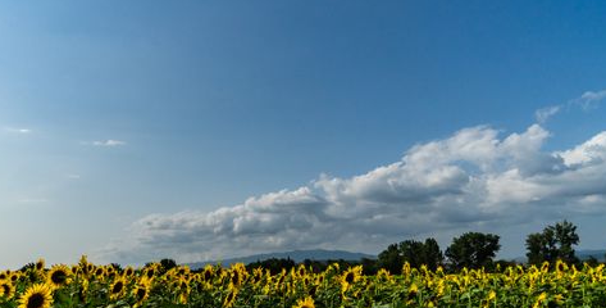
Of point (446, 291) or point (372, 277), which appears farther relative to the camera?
point (372, 277)

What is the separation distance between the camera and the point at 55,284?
873cm

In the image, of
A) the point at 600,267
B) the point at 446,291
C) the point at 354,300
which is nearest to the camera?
the point at 354,300

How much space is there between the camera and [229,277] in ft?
34.2

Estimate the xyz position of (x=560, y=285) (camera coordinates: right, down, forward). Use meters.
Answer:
(5.32, 2.78, 12.28)

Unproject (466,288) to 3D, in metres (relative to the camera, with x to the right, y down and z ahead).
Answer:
(3.37, 2.85, 12.03)

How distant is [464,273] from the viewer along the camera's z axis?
14.1 m

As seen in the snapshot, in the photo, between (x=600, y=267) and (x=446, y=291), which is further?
(x=600, y=267)

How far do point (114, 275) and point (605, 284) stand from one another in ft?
34.4

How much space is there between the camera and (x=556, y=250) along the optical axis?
242 ft

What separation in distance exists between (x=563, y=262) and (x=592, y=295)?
3.90 meters

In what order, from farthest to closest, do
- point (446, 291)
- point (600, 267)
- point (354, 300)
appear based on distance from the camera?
point (600, 267) → point (446, 291) → point (354, 300)

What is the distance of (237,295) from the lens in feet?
32.2

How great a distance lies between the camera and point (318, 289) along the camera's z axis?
10680 millimetres

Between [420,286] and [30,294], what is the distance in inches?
280

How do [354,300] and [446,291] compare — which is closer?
[354,300]

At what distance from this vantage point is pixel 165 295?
31.0ft

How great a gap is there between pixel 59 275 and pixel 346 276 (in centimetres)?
520

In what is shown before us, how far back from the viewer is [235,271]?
1074cm

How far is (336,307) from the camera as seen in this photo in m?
9.64

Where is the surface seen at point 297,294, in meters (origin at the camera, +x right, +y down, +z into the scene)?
(-0.17, 2.70, 10.35)

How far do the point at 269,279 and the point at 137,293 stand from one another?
449cm

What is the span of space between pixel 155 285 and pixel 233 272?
1580 millimetres
